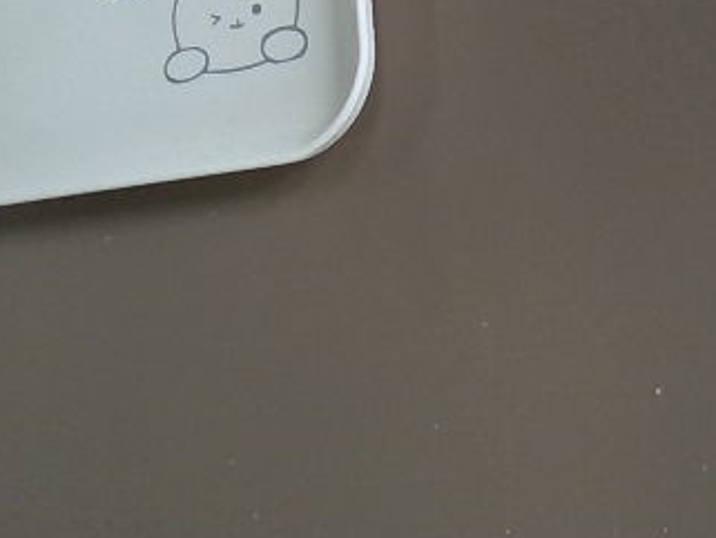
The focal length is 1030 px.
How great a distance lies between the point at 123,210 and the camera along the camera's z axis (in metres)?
0.387

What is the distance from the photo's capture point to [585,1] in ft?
0.964

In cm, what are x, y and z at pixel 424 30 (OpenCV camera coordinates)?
(2.1, -7.5, 32.1)

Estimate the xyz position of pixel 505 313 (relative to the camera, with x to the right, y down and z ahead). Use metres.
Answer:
(0.044, 0.014, 0.310)

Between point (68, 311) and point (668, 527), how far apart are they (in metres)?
0.231

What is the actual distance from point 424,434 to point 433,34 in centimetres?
12.5

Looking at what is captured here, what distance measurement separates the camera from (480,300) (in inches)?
12.37

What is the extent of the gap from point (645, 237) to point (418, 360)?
0.082 metres

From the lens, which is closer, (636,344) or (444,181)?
(636,344)

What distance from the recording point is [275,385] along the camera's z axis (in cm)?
35.4

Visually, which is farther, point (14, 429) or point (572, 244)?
point (14, 429)

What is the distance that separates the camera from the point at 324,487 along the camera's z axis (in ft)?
1.130

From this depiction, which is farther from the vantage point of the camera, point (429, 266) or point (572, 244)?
point (429, 266)

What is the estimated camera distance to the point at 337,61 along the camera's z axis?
1.102 feet

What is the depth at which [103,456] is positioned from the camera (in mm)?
392

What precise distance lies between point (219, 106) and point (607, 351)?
6.24 inches

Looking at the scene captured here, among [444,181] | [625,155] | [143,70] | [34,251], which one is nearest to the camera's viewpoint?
[625,155]

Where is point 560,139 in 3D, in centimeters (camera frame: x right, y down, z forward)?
(6.0, -3.8, 29.9)

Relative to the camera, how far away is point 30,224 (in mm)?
411

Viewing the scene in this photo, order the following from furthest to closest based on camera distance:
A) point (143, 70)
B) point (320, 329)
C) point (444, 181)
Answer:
point (143, 70)
point (320, 329)
point (444, 181)

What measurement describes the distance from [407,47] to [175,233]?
4.31 inches

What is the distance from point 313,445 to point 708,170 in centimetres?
15.5

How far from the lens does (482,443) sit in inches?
12.39
